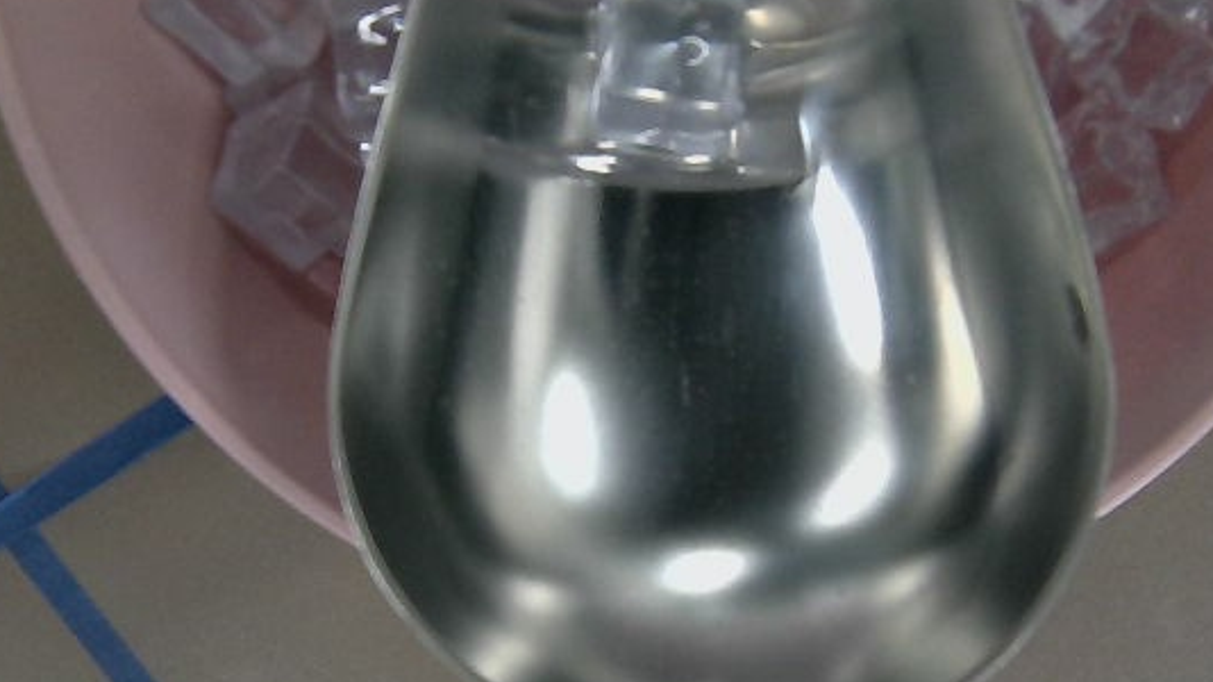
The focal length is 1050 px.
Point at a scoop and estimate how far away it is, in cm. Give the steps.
Position in the image: (721, 385)
Endpoints: (344, 493), (1096, 493)
Size in pixels = 1096 - 344 = 752 px
Real size ~ 9.8 cm
Depth = focal length * real size / size in pixels = 1050 * 9.8 / 752 = 13.7 cm
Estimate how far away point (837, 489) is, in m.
0.129
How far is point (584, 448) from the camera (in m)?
0.132
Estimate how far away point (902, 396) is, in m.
0.133
